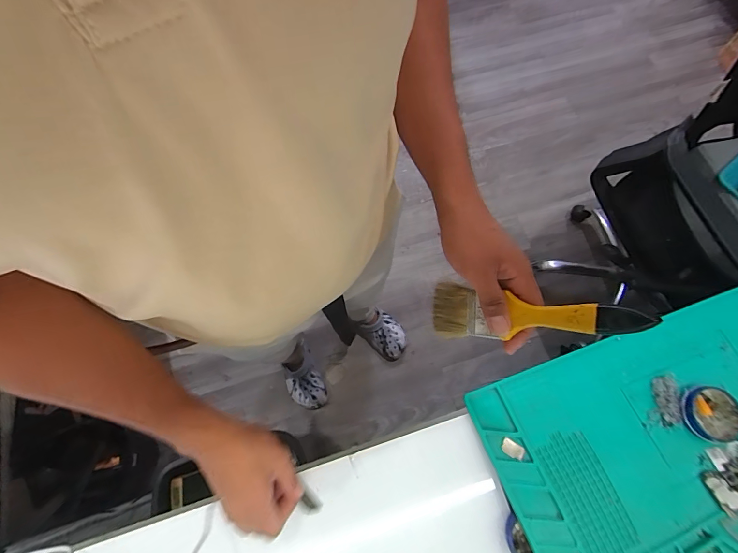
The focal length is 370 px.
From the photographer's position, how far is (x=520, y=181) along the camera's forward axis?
1568 mm

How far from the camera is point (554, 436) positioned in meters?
0.44

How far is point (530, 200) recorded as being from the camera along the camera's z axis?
1536 millimetres

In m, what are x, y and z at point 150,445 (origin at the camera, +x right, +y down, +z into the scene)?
(-0.667, 0.518, 1.131)

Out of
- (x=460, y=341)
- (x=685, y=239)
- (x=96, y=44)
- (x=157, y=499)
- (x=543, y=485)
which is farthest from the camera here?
(x=460, y=341)

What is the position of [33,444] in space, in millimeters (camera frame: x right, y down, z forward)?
(-933, 469, 1030)

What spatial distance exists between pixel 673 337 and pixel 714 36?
1.41 metres

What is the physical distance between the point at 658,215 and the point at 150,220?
98.1 centimetres

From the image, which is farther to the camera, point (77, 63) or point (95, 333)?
point (95, 333)

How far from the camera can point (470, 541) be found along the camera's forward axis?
0.80m

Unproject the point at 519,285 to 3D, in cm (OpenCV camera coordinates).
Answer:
(14.0, 0.8, 34.4)

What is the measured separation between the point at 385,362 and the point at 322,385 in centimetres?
23.0

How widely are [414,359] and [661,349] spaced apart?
83.5cm

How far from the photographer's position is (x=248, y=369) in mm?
1205

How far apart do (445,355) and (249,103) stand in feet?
4.18

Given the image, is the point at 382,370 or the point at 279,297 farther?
the point at 382,370

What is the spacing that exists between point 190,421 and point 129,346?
0.09m

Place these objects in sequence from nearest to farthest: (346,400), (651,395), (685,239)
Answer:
1. (651,395)
2. (685,239)
3. (346,400)

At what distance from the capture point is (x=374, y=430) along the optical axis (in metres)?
1.14

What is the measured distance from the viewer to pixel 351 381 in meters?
1.24

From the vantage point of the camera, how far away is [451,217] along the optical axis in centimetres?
34.8

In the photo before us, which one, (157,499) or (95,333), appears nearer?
(95,333)

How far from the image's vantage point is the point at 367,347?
1.31 meters
